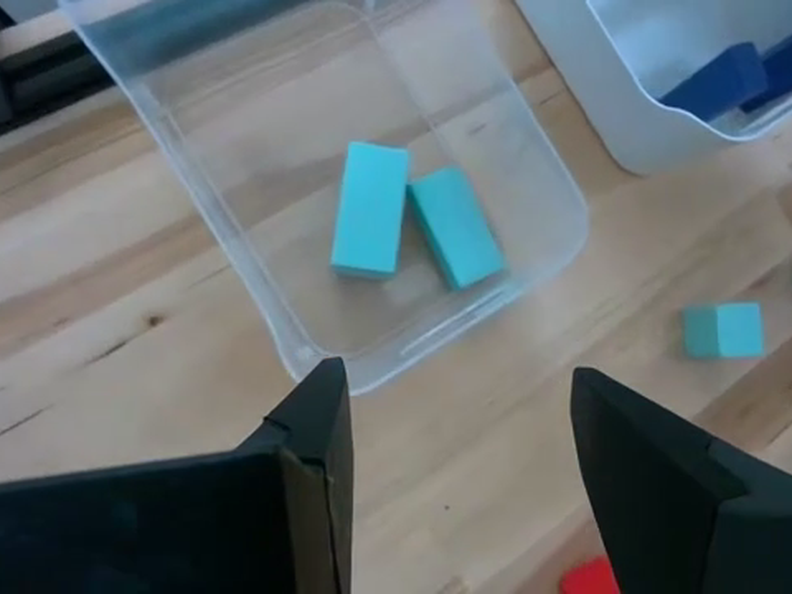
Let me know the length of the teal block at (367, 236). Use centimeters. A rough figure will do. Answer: 6 centimeters.
